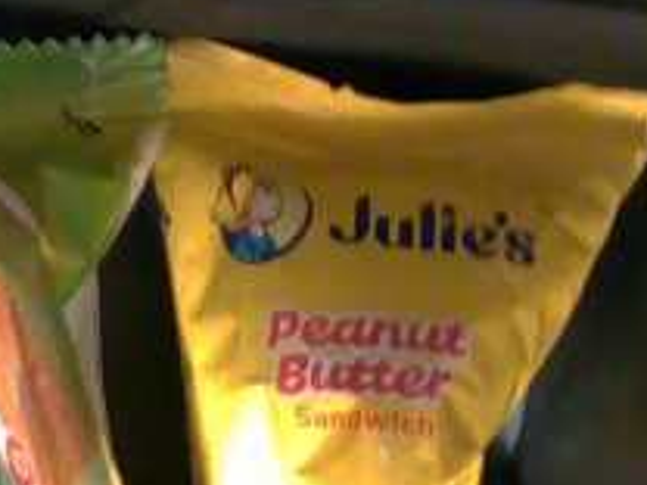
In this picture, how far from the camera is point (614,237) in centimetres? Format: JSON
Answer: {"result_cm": 15.1}
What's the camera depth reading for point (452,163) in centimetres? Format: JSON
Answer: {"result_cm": 12.9}
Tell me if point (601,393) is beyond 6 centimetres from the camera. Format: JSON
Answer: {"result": true}
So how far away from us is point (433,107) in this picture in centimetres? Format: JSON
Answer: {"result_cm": 13.1}
